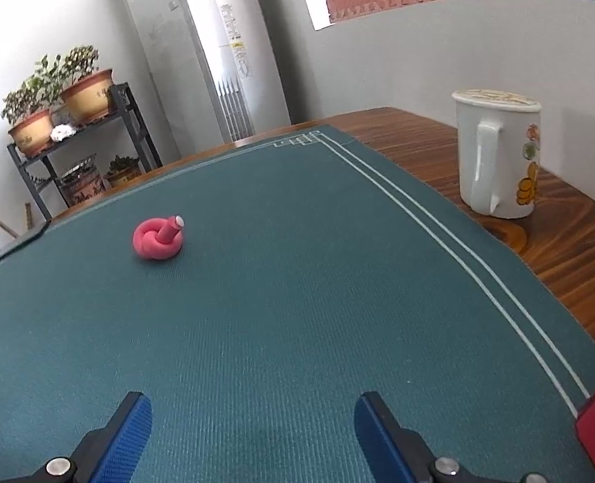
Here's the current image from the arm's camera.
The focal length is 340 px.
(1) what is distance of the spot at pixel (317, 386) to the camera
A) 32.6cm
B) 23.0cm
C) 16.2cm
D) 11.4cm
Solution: C
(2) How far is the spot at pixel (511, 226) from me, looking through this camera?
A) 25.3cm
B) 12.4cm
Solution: A
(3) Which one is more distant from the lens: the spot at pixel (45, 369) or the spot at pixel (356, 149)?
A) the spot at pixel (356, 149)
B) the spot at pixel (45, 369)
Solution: A
